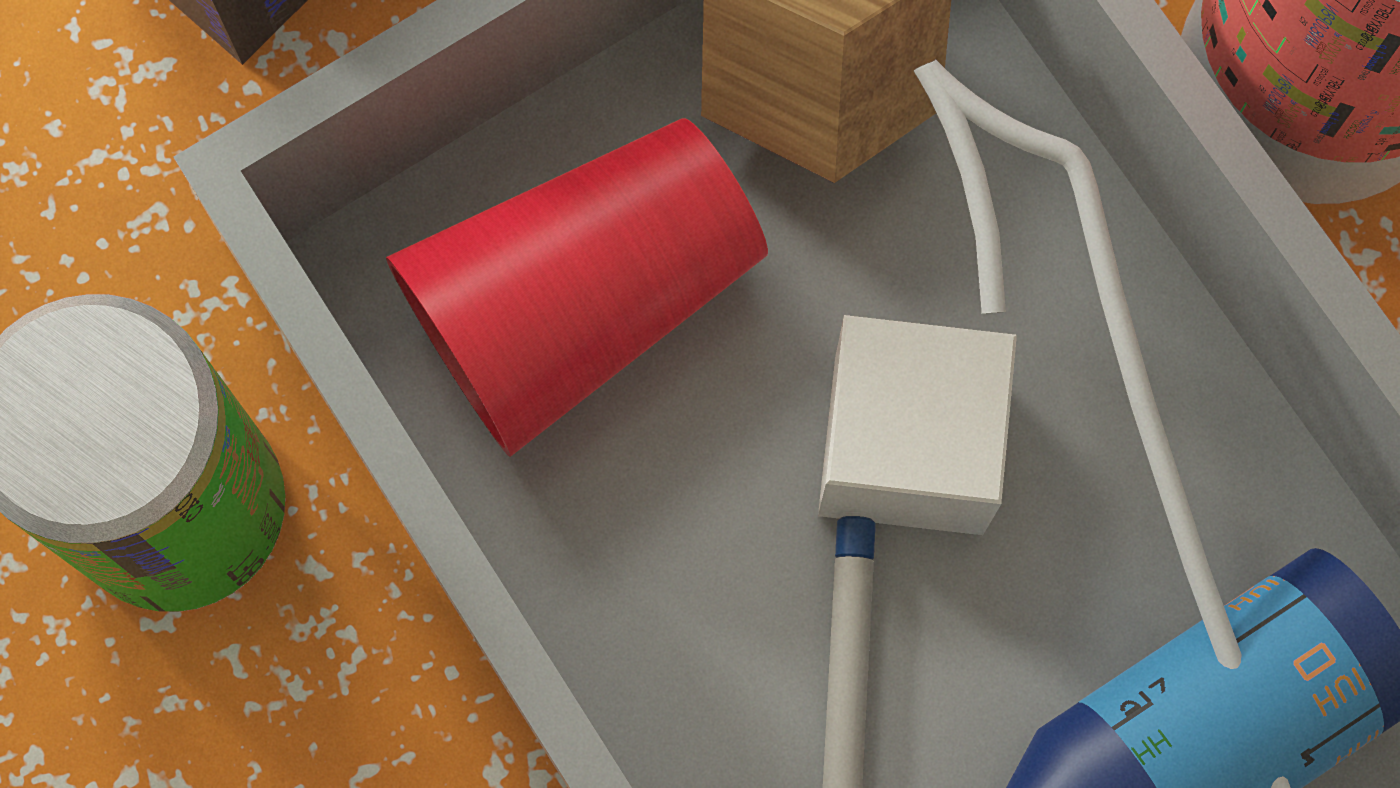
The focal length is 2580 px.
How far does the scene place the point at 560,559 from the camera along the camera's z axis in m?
0.775

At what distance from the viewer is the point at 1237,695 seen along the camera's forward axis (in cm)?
71.1

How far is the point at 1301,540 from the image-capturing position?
0.777 m

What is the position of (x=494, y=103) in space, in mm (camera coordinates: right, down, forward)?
(-64, -90, 798)

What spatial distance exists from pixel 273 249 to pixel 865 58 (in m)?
0.177

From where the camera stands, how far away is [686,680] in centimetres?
76.6

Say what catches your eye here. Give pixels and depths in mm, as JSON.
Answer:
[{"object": "cube", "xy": [918, 425], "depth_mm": 734}, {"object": "cup", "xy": [579, 276], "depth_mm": 730}]

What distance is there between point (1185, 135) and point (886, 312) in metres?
0.110

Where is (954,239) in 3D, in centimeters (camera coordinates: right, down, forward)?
(7.9, -4.8, 79.9)

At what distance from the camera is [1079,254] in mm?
798

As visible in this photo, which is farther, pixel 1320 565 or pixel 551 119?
pixel 551 119

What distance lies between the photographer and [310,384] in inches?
31.12

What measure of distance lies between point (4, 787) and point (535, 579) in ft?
0.550

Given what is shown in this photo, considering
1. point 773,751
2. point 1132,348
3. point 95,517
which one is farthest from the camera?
point 773,751

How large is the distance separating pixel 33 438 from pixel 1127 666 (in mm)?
324

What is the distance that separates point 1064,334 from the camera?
79.2 centimetres

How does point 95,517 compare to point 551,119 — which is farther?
point 551,119

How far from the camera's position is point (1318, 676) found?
0.713 m
